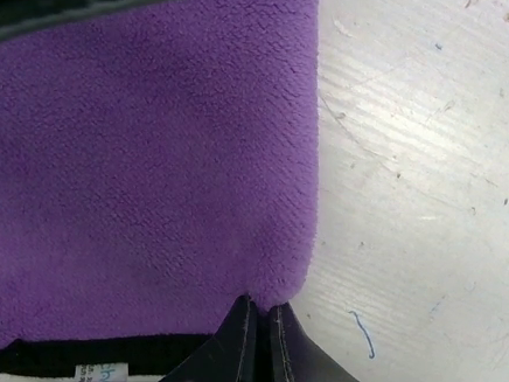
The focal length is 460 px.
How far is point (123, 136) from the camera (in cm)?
14.7
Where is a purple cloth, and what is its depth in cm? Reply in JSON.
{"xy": [131, 152], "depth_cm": 14.8}
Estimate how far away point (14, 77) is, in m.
0.14
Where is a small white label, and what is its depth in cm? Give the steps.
Location: (107, 374)
Edge pixels: (76, 374), (127, 374)
Size in pixels = 127 - 76 = 51 px
True size ≈ 1.9 cm
Depth = focal length × true size / size in pixels = 460 × 1.9 / 51 = 17.1 cm
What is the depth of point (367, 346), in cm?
19.8
